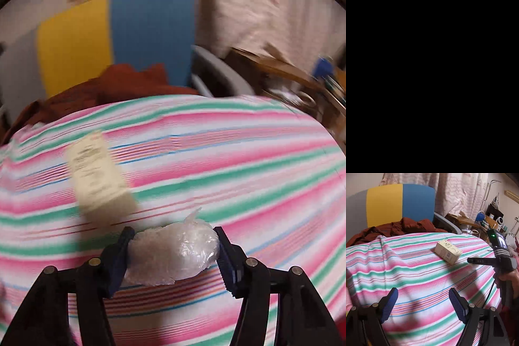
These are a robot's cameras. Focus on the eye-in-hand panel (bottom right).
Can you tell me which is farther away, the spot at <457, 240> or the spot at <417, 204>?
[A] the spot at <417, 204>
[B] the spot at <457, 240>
A
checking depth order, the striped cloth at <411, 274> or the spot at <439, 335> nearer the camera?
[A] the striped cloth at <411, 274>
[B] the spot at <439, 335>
B
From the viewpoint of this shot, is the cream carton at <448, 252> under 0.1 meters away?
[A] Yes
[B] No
B
